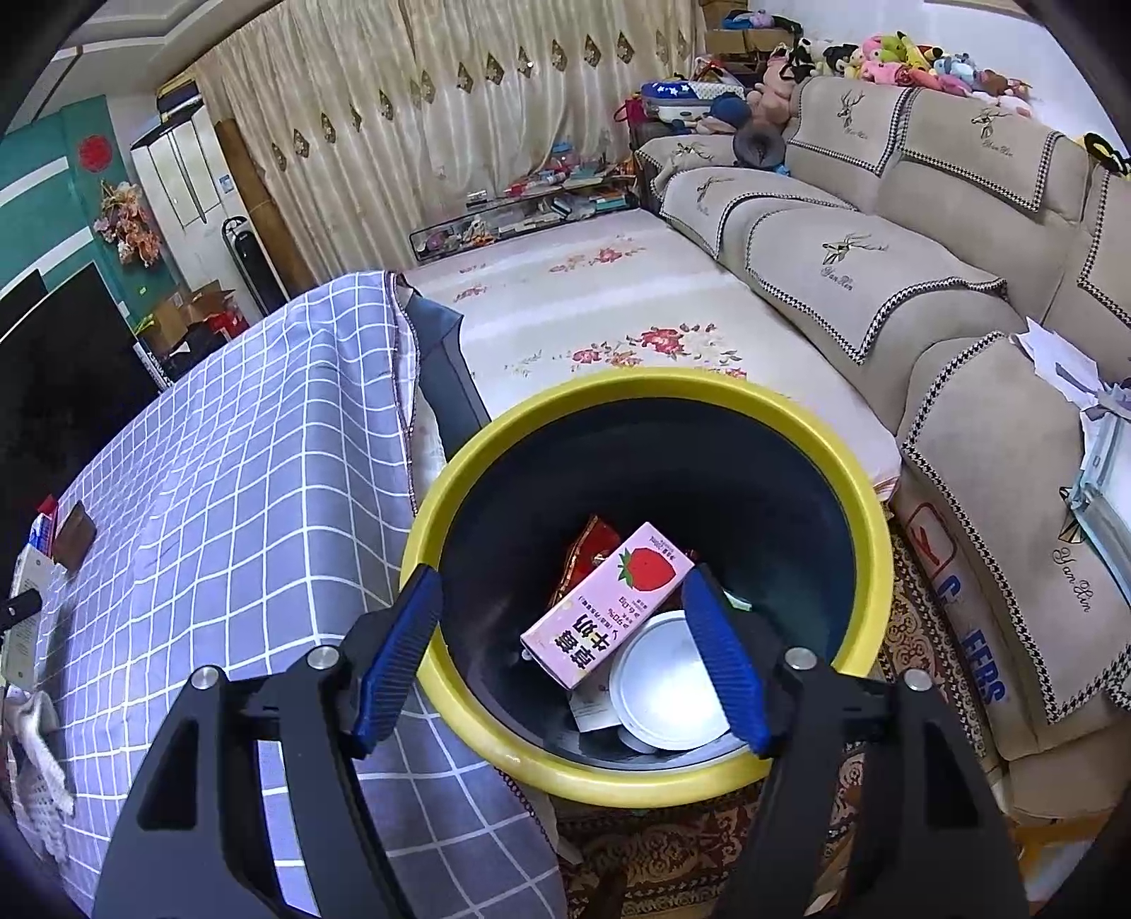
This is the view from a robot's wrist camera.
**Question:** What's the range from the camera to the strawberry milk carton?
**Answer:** It's 10.6 inches away.

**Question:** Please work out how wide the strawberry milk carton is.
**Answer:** Looks like 1.9 inches.

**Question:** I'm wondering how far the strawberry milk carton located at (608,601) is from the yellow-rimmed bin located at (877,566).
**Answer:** Approximately 6.6 inches.

